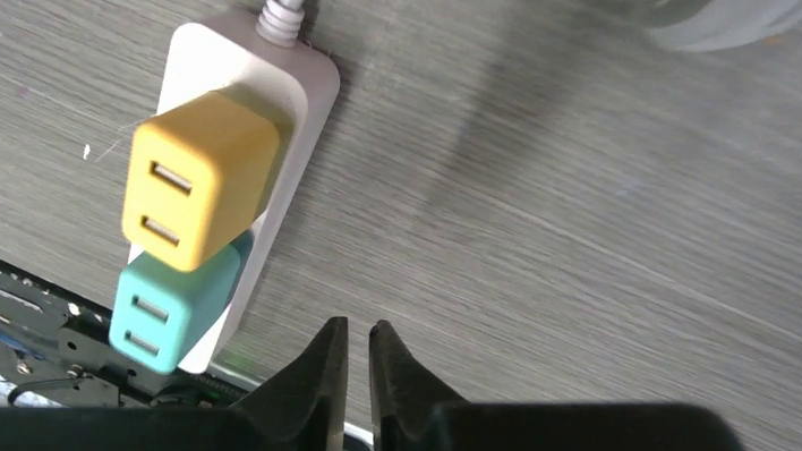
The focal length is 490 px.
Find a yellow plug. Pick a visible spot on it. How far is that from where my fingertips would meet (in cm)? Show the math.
Where the fingertips would meet: pixel (355, 328), depth: about 14.9 cm
Yellow plug: pixel (210, 146), depth: about 12.0 cm
Forward = object depth - fingertip depth = 12.0 - 14.9 = -2.9 cm
Right of the fingertips: about -3.5 cm
Down from the fingertips: about -4.8 cm
Distance = sqrt(forward^2 + right^2 + down^2) = sqrt((-2.9)^2 + (-3.5)^2 + (-4.8)^2) = 6.6 cm
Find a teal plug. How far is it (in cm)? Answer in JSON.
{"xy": [169, 301], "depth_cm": 14.8}
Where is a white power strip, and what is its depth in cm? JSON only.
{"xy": [220, 53], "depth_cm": 14.8}
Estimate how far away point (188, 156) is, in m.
0.118
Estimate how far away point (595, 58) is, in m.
0.151
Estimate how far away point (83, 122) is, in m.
0.212
